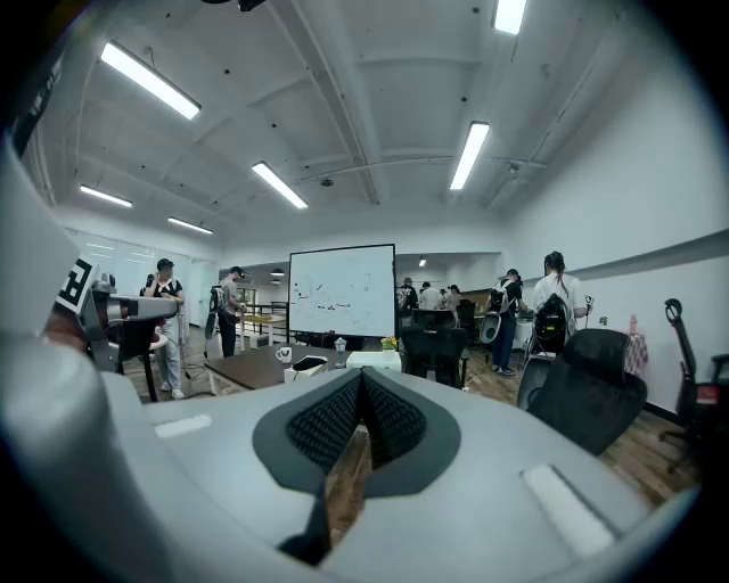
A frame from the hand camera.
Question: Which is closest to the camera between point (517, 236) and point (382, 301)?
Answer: point (382, 301)

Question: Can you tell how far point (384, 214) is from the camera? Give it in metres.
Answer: about 3.57 m

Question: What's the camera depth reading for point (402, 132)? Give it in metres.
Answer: about 1.90 m

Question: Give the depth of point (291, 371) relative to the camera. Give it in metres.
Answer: about 0.74 m

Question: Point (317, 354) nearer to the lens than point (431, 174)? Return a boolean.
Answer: true

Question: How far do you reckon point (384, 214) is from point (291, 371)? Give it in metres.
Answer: about 3.53 m

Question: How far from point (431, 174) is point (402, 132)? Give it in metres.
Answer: about 1.08 m

